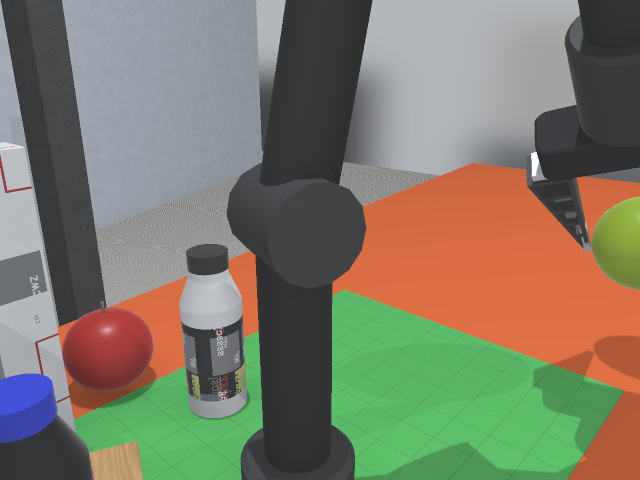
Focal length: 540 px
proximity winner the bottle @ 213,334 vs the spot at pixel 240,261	The bottle @ 213,334.
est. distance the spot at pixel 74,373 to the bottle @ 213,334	12.3 cm.
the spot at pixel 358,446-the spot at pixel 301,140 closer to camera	The spot at pixel 301,140.
